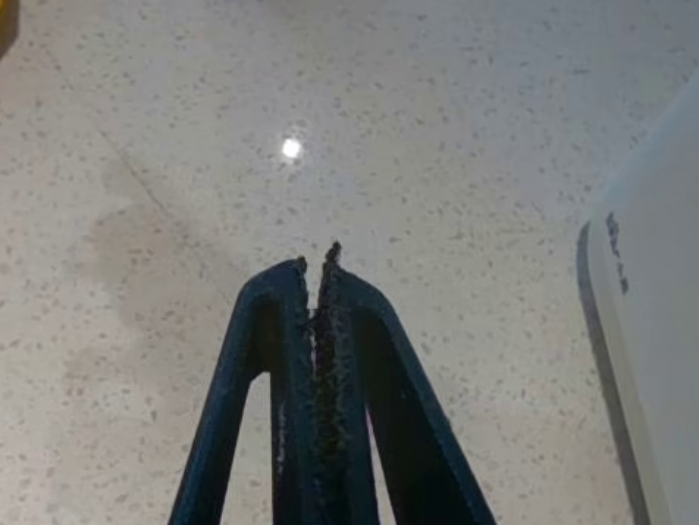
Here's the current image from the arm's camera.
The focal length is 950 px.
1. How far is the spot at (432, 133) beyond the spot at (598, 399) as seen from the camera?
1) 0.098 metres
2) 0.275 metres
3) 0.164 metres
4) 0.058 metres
4)
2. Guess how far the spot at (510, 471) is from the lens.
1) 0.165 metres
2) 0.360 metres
2)
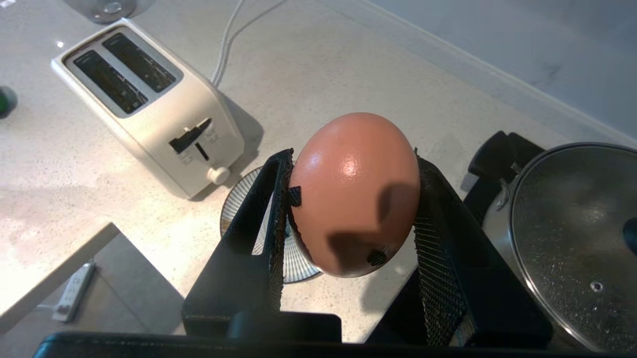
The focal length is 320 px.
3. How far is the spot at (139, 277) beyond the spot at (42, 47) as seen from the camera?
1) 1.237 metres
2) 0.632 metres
2)
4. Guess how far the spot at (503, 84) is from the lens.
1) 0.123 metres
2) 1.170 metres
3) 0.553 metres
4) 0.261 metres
3)
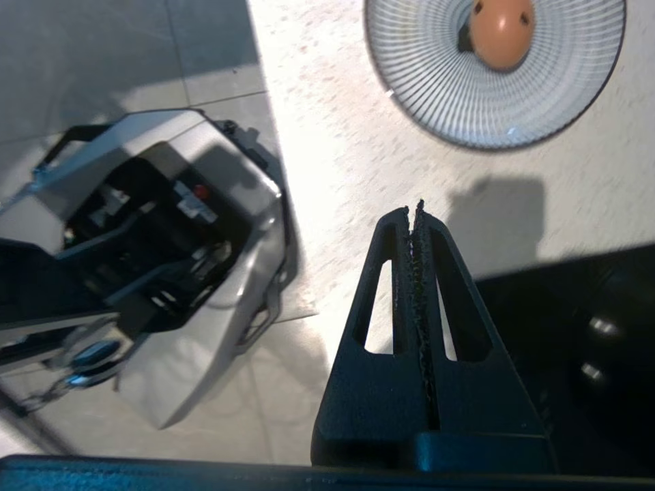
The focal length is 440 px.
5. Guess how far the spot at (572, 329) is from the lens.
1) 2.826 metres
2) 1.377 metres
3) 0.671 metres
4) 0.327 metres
4)
